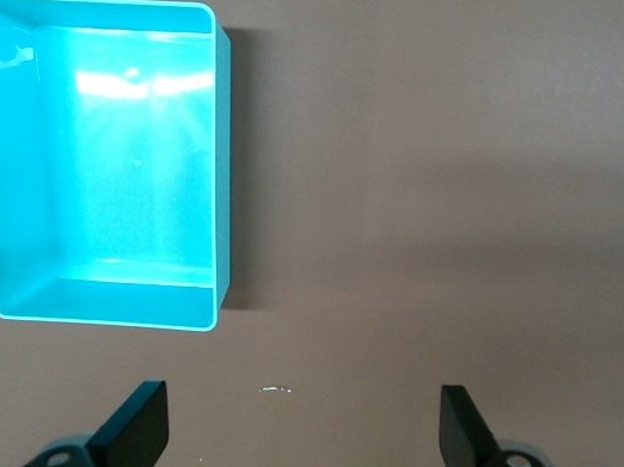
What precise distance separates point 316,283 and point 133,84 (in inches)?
12.44

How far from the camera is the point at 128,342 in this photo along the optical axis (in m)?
0.616

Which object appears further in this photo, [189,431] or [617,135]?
[189,431]

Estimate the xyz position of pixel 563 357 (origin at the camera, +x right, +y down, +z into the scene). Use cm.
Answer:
(32.8, 16.2, 58.5)

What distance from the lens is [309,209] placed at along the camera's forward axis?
0.558m

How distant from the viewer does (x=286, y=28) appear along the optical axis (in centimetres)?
51.0

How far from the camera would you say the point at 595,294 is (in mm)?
562

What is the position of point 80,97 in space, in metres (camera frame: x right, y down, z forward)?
(-0.265, -0.157, 0.543)

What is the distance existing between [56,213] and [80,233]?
0.037m

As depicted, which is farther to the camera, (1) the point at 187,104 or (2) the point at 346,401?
(2) the point at 346,401

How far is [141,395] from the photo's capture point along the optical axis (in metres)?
0.140

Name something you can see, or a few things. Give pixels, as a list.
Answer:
- teal bin (220, 171)

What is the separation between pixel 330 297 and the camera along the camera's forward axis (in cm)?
58.4

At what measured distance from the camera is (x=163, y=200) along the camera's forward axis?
0.566 metres

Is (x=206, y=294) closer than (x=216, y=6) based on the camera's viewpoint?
No

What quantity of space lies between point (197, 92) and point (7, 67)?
0.198m

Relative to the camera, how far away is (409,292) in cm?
57.6

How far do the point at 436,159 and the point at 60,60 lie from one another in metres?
0.444
